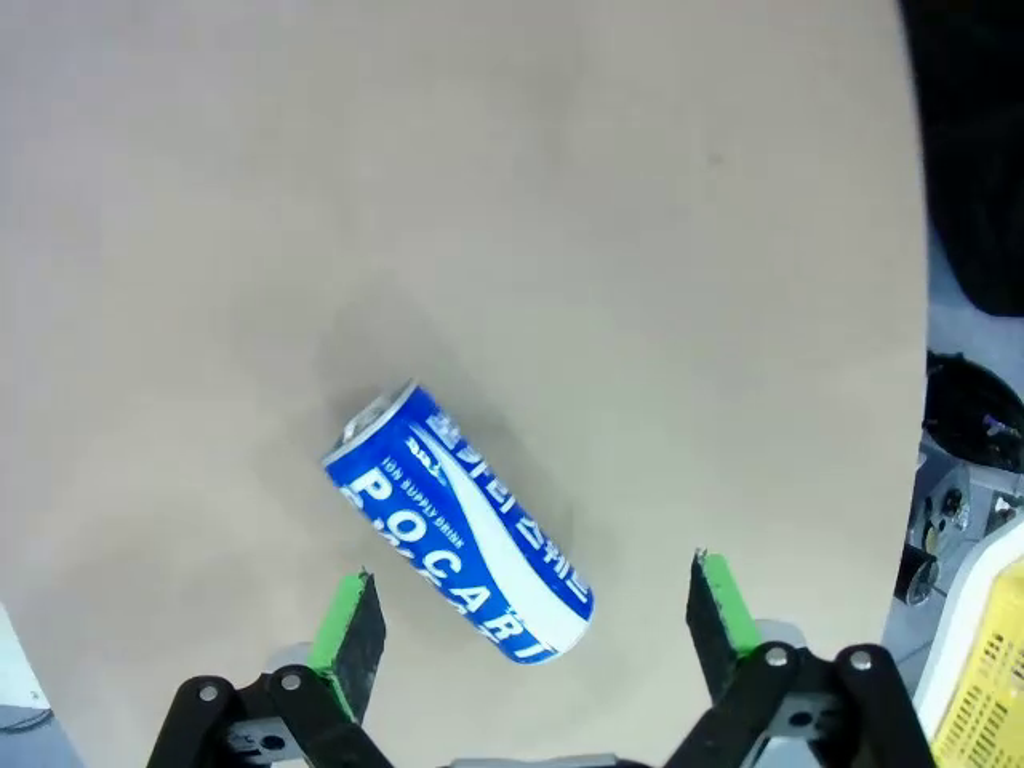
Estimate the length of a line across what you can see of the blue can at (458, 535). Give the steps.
Actual span ≈ 4.7 cm
Edge pixels: (418, 571), (509, 491)
Span in the image = √((509 - 418)² + (571 - 491)²) = 121 px
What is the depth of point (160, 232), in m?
0.21
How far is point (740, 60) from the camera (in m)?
0.25
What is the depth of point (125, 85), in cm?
19.0
